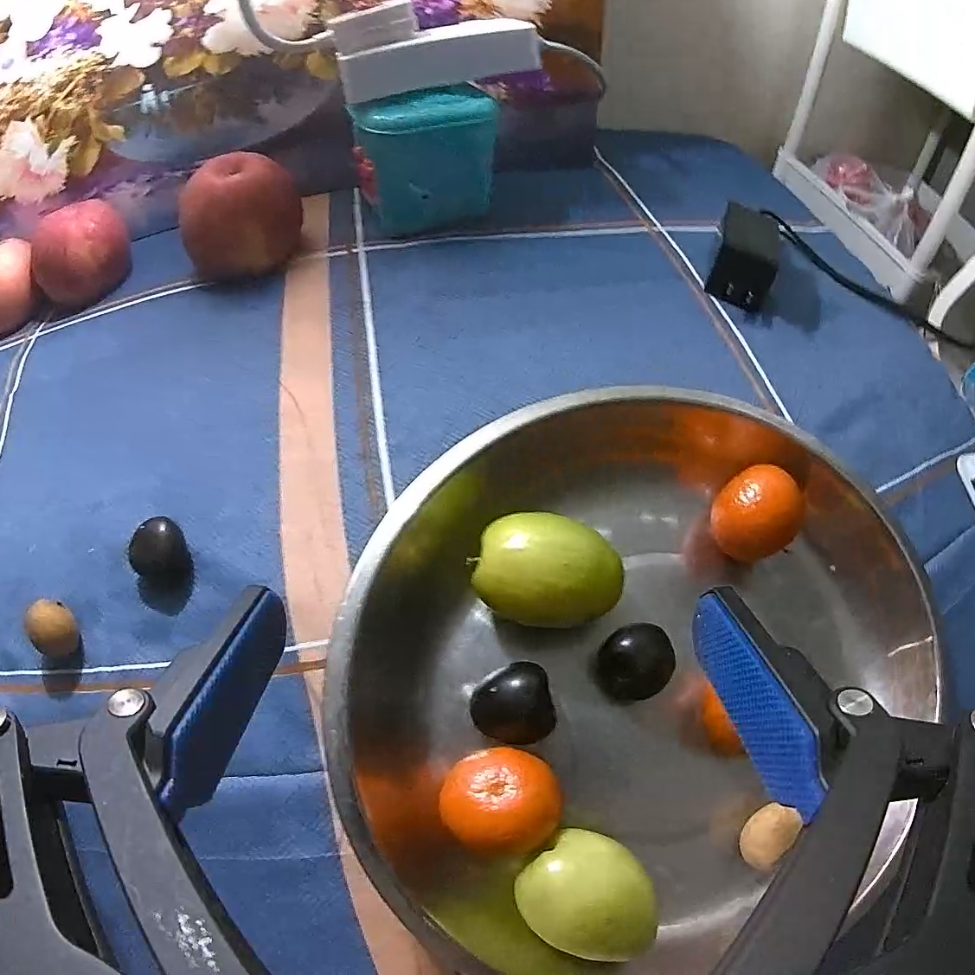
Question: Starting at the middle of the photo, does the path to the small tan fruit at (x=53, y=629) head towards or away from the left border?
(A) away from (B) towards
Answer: (B)

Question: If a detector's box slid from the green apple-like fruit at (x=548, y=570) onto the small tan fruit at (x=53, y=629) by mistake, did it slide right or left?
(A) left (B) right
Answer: (A)

